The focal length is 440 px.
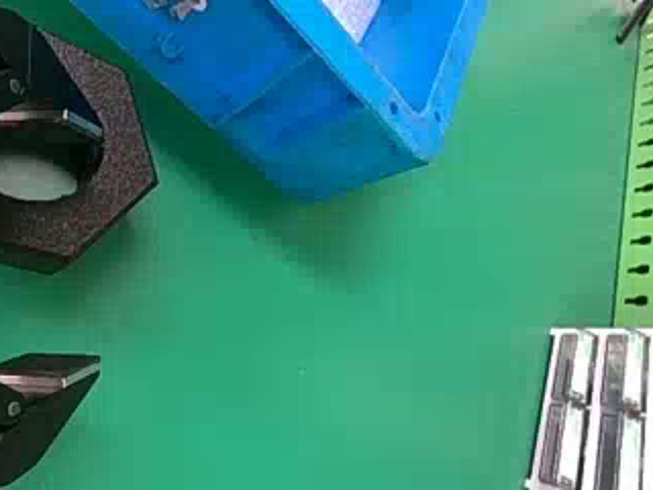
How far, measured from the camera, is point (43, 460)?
179 millimetres

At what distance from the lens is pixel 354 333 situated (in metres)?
0.309

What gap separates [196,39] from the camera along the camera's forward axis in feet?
0.673

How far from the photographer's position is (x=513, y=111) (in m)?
0.518

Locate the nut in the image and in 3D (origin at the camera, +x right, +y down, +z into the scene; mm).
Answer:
[113, 111], at (-87, -54, 172)

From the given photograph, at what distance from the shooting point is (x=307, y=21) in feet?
0.581

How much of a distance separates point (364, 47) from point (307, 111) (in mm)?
137

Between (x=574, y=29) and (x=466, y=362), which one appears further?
(x=574, y=29)

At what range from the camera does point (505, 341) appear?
0.437m

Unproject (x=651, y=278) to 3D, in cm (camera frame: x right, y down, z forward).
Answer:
(43.2, 4.5, 61.8)

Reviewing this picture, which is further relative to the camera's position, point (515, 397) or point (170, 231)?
point (515, 397)

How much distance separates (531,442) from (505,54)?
424mm

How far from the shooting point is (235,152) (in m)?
0.267

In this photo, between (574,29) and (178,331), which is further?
(574,29)

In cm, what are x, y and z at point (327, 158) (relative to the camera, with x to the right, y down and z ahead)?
(0.0, -4.7, 23.8)

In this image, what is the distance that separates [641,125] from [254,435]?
842 mm

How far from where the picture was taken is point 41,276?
0.188 metres

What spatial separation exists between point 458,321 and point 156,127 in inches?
11.45
